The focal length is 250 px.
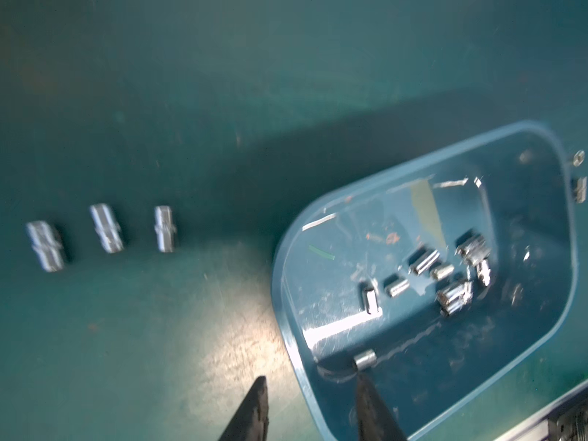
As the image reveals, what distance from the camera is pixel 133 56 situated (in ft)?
0.532

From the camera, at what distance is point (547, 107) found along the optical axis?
0.826 ft

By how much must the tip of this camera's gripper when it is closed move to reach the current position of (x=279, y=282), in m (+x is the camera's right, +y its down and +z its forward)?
(-0.015, -0.024, 0.034)

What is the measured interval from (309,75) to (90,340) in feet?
0.734

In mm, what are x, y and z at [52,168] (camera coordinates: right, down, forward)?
(-139, -28, 156)

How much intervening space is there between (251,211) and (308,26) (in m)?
0.134

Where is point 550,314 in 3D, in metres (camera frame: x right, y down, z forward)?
(0.224, 0.076, 0.194)

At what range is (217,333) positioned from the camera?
18.2 centimetres

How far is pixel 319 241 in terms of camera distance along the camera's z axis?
19.6 cm

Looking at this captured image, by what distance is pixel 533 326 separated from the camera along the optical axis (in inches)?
7.83

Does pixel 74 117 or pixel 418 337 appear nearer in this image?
pixel 74 117

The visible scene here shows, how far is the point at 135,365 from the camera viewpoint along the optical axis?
0.171m

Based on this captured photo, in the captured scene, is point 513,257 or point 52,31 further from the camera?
point 513,257

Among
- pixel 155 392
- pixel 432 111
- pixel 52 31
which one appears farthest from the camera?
pixel 432 111

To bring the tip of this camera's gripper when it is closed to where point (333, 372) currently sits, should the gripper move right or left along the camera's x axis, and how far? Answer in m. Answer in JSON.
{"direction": "right", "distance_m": 0.027}

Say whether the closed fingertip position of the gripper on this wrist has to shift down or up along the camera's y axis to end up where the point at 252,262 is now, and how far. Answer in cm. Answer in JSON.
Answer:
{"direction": "up", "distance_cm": 2.4}

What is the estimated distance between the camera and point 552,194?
0.182 metres

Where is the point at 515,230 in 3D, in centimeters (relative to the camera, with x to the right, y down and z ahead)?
(20.9, 0.9, 21.6)

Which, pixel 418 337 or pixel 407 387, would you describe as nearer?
pixel 407 387

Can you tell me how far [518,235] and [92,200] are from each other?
13.31 inches

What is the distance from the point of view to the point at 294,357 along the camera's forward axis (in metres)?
0.128

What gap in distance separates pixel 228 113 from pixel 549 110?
33.8cm

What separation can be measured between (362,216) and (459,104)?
5.52 inches

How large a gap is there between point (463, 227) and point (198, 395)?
26.6 centimetres

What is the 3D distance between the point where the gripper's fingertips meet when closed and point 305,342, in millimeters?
110

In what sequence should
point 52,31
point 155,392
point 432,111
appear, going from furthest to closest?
point 432,111, point 155,392, point 52,31

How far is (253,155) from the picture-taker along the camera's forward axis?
0.182 meters
